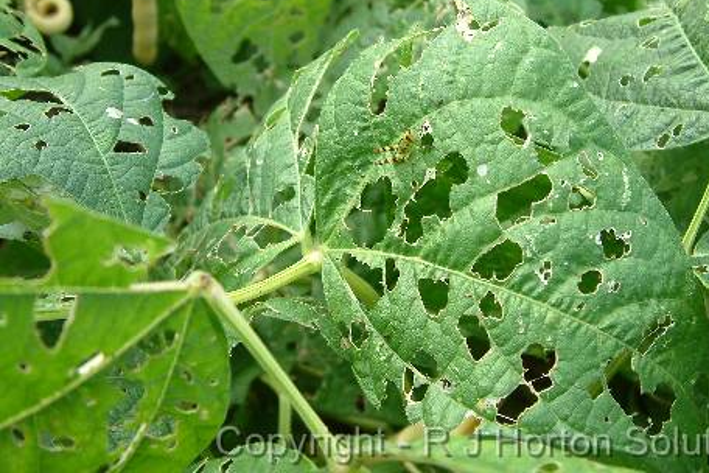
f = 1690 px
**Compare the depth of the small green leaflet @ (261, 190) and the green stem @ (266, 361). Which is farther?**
The small green leaflet sits farther back.

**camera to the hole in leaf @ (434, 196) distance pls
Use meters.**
0.352 m, roughly.

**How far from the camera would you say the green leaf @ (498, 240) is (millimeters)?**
Somewhere near 337 mm.

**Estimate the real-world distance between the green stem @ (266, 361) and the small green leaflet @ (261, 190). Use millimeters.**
Close to 78 mm.

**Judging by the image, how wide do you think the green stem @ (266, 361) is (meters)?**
Something like 0.003 m.

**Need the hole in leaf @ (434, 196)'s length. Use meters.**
Somewhere around 0.020 m.

